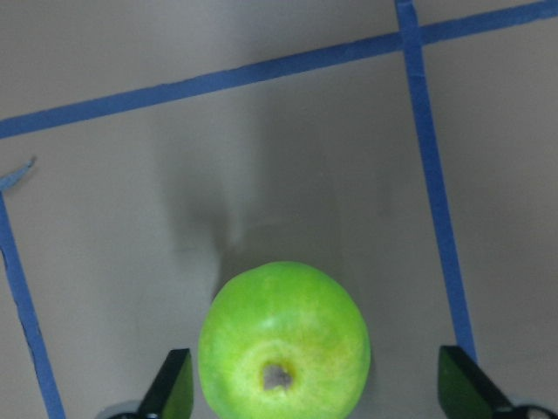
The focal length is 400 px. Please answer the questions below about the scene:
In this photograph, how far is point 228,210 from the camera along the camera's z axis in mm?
214

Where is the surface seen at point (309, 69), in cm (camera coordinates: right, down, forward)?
(1.5, -7.3, 20.8)

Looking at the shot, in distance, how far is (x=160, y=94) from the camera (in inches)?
8.22

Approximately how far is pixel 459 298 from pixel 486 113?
0.100m

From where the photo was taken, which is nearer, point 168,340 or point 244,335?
point 244,335

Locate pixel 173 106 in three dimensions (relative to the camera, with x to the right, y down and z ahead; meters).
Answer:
(-0.056, -0.055, 0.210)

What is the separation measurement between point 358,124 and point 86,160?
5.66 inches

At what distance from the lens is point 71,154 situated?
0.212 m

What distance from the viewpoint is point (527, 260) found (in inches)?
8.70

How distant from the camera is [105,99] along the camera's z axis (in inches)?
8.20

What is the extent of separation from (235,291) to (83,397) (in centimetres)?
12.4

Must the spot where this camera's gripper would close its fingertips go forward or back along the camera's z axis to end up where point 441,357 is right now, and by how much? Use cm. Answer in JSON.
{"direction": "back", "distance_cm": 1.8}

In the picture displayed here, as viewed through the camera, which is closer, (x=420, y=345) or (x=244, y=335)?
(x=244, y=335)

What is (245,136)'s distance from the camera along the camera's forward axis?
0.692 feet

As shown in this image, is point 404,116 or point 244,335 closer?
point 244,335

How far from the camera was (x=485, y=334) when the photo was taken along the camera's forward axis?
22.5 centimetres

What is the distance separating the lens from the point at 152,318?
222mm

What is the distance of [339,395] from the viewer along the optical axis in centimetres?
16.6

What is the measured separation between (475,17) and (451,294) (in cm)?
14.5

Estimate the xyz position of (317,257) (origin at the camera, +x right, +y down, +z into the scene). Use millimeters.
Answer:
(20, 25, 218)

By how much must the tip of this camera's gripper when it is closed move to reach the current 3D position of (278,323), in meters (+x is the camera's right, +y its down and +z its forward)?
(-0.014, -0.012, 0.003)

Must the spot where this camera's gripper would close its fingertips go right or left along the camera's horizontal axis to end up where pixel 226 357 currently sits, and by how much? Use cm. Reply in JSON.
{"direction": "left", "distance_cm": 3.5}

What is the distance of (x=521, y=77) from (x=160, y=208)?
0.661ft

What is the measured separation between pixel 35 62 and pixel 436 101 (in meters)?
0.208

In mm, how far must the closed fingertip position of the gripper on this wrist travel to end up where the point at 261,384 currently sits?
24
